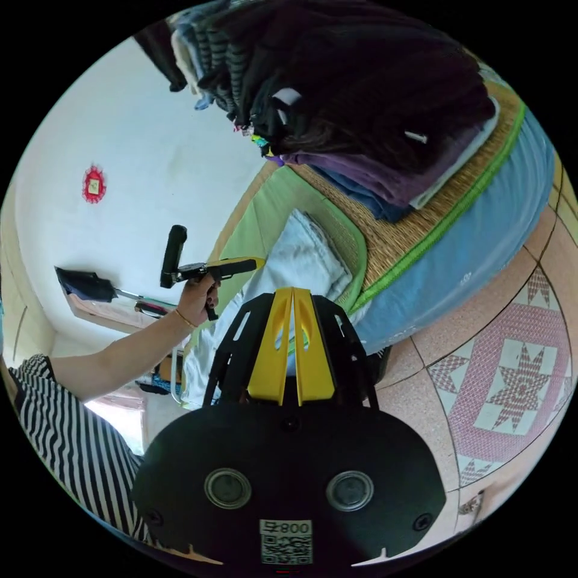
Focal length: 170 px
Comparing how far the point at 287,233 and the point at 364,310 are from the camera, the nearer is the point at 364,310.
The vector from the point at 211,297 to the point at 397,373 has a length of 0.99 m.
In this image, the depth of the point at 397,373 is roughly 0.79 m.
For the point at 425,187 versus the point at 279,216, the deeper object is the point at 279,216.
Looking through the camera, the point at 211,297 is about 0.35 m away.
